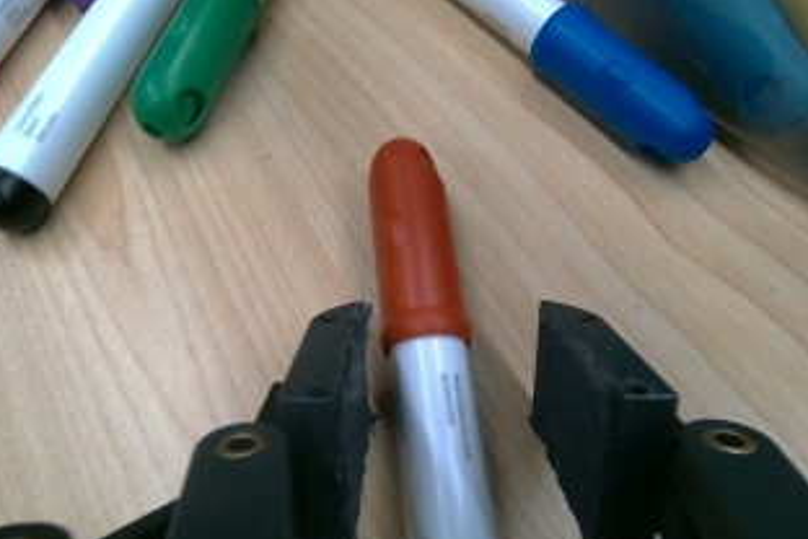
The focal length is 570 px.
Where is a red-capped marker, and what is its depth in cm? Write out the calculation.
Pixel: (415, 242)
Endpoints: (394, 385), (469, 375)
Size in the image = √((469 - 394)² + (385 - 375)²) = 76 px
True size ≈ 1.2 cm
Distance from the camera = focal length × true size / size in the image = 570 × 1.2 / 76 = 9.0 cm
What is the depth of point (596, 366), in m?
0.071
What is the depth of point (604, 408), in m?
0.067
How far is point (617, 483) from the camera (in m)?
0.068
